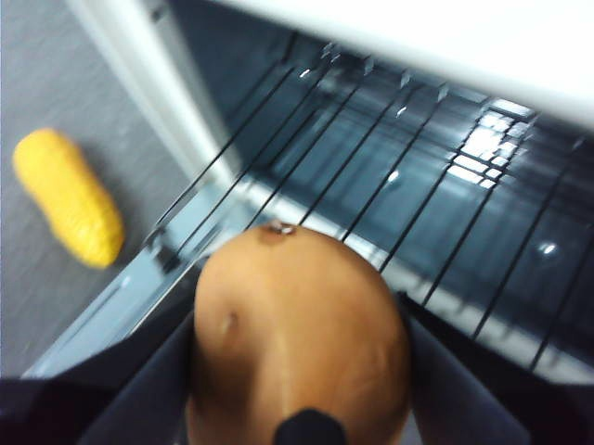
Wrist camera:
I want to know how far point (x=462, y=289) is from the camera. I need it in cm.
Roughly 21.1 centimetres from the viewpoint.
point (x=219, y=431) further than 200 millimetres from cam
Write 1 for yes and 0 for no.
0
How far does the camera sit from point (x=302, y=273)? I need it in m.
The depth is 0.094 metres.
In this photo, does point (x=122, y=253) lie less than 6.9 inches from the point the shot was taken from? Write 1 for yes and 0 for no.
0
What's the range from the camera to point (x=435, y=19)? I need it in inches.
3.1 inches.
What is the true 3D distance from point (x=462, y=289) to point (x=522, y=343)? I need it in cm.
Best guess: 3.5 centimetres.
